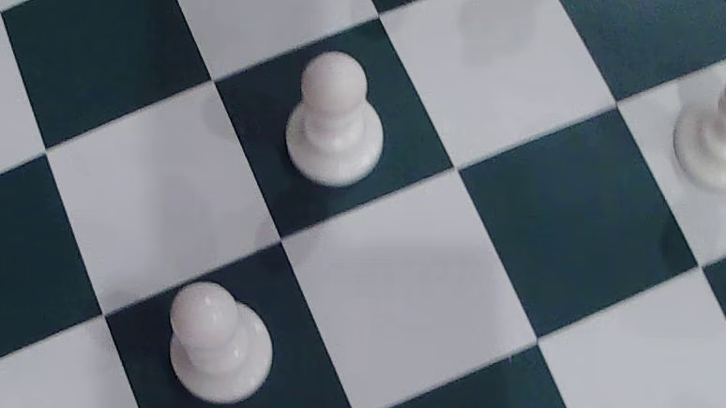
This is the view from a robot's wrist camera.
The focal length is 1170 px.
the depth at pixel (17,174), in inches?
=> The depth is 9.1 in.
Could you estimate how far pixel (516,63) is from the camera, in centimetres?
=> Estimated at 23.9 cm.
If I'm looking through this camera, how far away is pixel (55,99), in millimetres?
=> Pixel (55,99) sits about 236 mm away.
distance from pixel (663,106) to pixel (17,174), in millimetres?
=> Approximately 135 mm.
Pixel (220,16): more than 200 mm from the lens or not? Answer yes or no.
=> Yes
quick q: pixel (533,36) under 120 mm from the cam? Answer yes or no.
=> No
